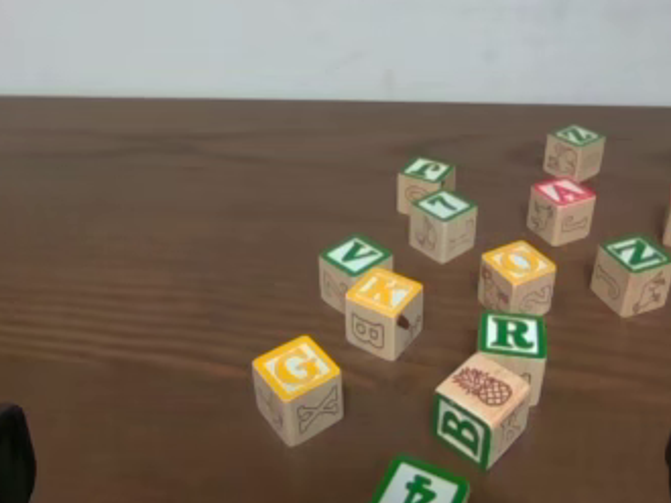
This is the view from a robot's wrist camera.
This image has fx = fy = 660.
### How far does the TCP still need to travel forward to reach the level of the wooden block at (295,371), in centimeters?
16 cm along the approach axis.

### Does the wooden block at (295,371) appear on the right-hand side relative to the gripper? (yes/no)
no

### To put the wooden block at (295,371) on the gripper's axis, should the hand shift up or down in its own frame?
Shift down.

